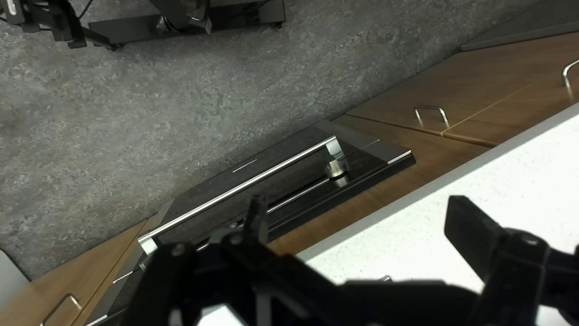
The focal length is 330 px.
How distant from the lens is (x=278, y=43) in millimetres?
1168

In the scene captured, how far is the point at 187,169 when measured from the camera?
1234 mm

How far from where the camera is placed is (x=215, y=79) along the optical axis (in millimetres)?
1171

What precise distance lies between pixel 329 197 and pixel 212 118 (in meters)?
0.783

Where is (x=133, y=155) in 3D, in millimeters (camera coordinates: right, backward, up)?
(-570, -1203, 31)

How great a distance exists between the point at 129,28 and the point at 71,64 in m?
0.260

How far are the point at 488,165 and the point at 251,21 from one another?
899 millimetres

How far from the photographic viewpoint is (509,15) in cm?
123.1

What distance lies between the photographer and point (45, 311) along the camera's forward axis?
2.578ft

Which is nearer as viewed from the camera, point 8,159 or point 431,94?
point 431,94

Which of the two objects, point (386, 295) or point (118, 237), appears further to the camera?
point (118, 237)

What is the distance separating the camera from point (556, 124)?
1.258ft

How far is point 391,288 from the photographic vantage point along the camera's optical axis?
94 millimetres

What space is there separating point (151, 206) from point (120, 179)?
15.0 cm

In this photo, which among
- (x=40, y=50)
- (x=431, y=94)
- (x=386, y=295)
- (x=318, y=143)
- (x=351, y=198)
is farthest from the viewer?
(x=40, y=50)

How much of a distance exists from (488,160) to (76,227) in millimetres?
1363

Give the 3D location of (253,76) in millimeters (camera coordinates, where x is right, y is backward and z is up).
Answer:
(-132, -1183, 310)

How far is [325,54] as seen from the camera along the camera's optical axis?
119.4 centimetres

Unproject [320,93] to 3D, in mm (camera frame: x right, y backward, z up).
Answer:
(107, -1223, 257)

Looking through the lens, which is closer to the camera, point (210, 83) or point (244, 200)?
point (244, 200)

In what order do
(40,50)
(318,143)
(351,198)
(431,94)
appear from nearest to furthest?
(351,198) → (318,143) → (431,94) → (40,50)

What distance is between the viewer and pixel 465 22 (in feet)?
4.007

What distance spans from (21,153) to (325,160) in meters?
1.129
